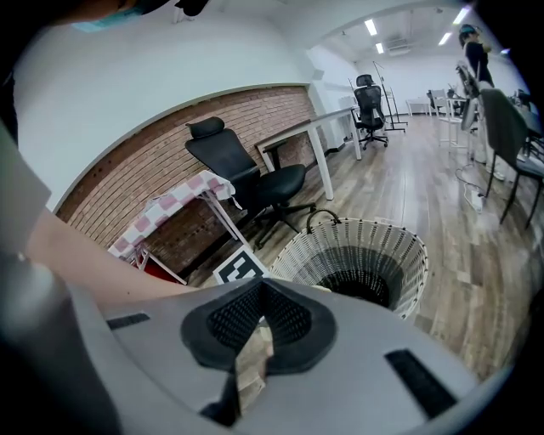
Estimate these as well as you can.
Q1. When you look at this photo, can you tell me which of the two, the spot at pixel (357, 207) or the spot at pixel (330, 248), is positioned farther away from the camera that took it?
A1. The spot at pixel (357, 207) lies farther out.

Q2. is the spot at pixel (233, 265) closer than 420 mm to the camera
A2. yep

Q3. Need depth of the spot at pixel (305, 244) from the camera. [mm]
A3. Maybe 454 mm.

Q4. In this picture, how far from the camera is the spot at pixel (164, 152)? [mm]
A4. Close to 892 mm.

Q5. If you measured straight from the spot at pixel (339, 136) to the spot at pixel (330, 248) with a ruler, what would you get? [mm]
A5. ~2701 mm

